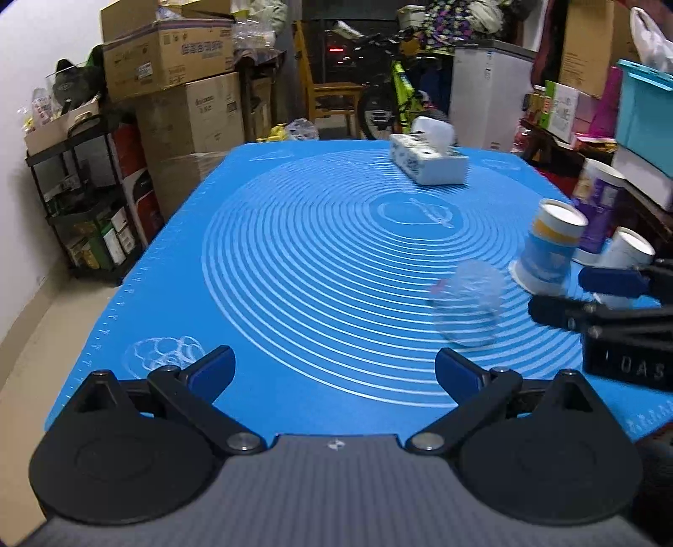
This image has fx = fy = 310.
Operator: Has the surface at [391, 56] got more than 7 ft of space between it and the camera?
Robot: no
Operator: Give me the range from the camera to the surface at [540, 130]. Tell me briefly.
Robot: That's 3.2 ft.
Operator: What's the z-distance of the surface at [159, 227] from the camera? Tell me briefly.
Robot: Somewhere near 3.8 ft.
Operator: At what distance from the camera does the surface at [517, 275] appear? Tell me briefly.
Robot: Maybe 1.0 ft.
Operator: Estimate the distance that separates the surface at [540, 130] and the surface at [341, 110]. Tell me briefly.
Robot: Somewhere around 5.1 ft.
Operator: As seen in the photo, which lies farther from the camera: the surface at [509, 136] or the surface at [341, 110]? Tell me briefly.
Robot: The surface at [341, 110] is the more distant one.
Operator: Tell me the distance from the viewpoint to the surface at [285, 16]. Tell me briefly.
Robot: 4.7 ft, roughly.
